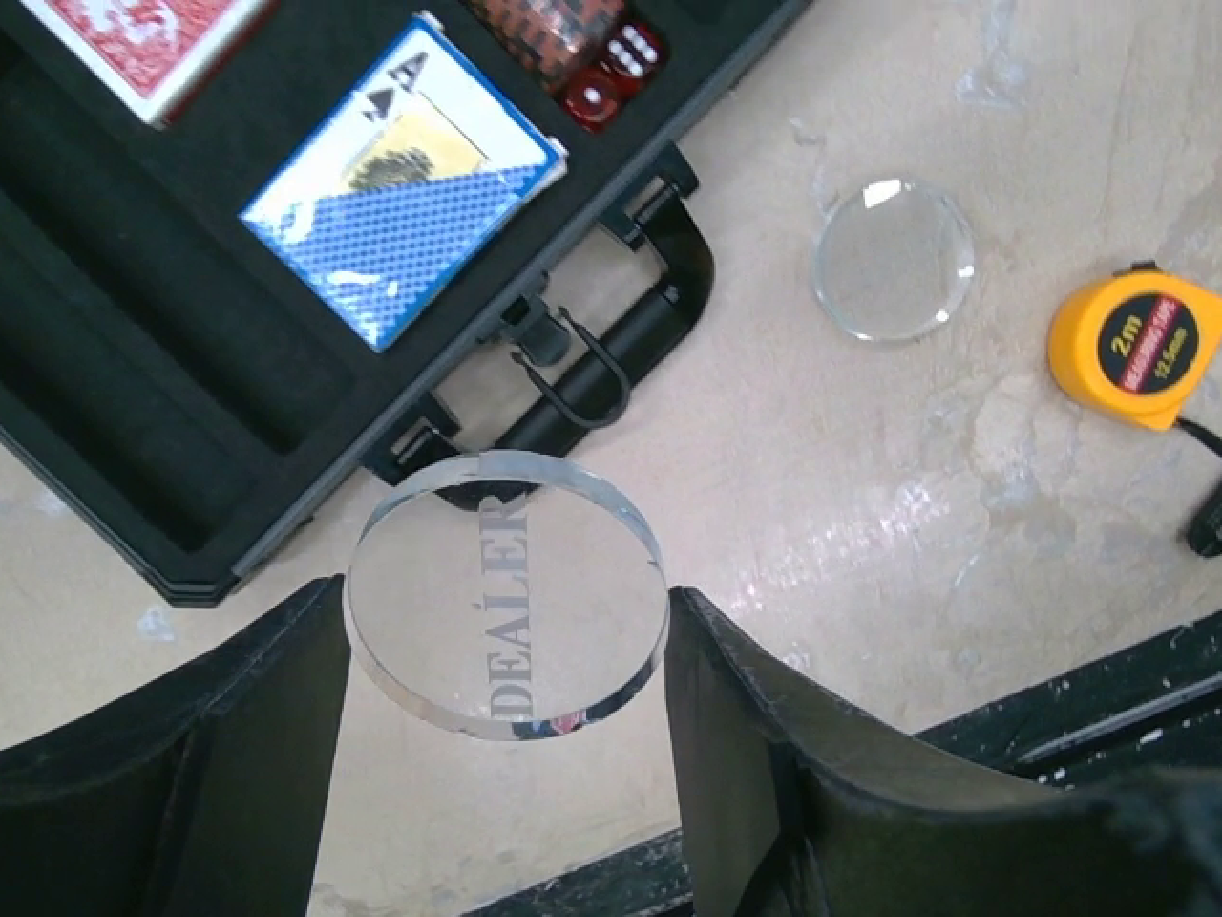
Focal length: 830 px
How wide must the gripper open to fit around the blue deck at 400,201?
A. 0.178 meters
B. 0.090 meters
B
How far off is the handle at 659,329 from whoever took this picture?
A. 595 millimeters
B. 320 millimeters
B
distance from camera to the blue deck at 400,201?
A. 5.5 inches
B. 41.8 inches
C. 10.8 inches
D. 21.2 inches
C
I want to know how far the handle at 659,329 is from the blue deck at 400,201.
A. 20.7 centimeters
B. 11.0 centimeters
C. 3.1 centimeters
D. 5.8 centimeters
B
